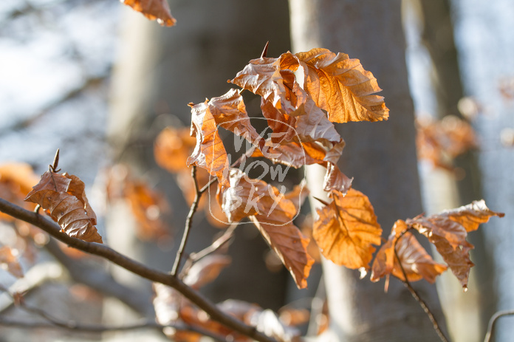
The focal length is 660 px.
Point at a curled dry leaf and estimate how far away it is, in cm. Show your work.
Position in the image: (268, 220)
Opposite edges: (230, 171), (309, 270)
Apparent size = √((309 − 230)² + (270 − 171)²) = 127 px
True size ≈ 7.4 cm
Depth = focal length × true size / apparent size = 660 × 7.4 / 127 = 38.5 cm
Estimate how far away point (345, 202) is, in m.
0.398
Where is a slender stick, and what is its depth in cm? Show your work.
Position in the image: (187, 225)
Opposite edges: (174, 275), (195, 166)
Apparent size = √((195 − 174)² + (275 − 166)²) = 111 px
True size ≈ 6.6 cm
Depth = focal length × true size / apparent size = 660 × 6.6 / 111 = 39.2 cm
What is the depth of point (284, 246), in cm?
38.5
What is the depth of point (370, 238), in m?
0.404
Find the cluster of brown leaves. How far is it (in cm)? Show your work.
Position in the image: (291, 148)
Opposite edges: (291, 53), (297, 286)
Apparent size = √((297 − 291)² + (286 − 53)²) = 233 px
True size ≈ 12.4 cm
Depth = focal length × true size / apparent size = 660 × 12.4 / 233 = 35.1 cm
